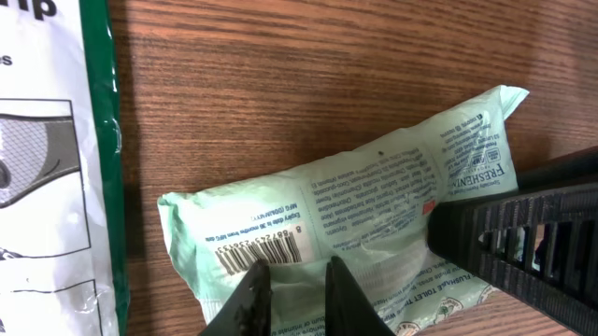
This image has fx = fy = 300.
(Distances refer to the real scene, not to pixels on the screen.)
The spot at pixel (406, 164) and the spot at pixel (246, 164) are 6 centimeters apart.
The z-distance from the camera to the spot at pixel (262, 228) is 10 centimeters.
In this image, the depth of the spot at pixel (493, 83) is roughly 13 centimeters.
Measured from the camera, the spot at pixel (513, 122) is 14 centimeters away.
